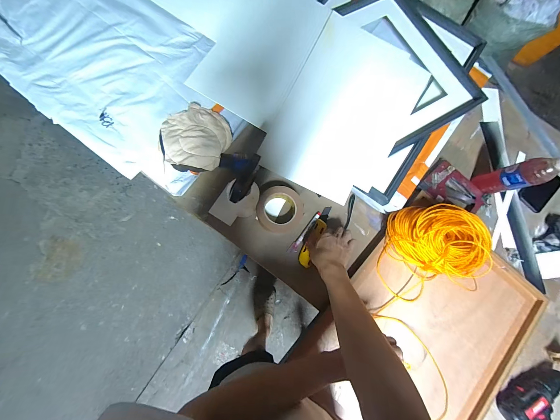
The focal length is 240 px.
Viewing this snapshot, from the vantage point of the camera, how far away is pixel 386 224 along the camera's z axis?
61.2 centimetres

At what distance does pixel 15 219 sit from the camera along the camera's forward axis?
1.231 m

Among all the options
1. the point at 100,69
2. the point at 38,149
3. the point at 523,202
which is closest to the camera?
the point at 100,69

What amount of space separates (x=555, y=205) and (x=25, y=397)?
232.3 cm

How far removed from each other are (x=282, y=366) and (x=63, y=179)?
1638 millimetres

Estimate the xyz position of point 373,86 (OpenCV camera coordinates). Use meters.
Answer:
(0.239, -0.316, 0.602)

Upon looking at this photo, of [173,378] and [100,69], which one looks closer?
[100,69]

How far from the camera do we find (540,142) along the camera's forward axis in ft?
2.503

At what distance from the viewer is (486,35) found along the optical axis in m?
1.029

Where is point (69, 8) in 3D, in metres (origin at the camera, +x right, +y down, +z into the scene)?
(-0.542, -0.519, 0.606)

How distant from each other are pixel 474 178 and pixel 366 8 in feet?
1.890

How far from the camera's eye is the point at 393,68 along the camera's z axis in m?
0.605

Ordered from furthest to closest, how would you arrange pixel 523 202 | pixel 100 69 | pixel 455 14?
pixel 455 14, pixel 523 202, pixel 100 69

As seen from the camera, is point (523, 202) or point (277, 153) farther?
point (523, 202)

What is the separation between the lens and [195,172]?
601mm

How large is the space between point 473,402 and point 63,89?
1.245 m

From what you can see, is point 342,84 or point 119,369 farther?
point 119,369

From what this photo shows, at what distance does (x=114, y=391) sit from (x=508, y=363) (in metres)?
1.599

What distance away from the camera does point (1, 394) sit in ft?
3.711

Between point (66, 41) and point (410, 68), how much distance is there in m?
0.878

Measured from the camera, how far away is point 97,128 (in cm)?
54.9

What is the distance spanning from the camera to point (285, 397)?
1.358 ft

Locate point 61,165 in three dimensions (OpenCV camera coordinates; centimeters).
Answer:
(-127.8, -26.2, 137.4)
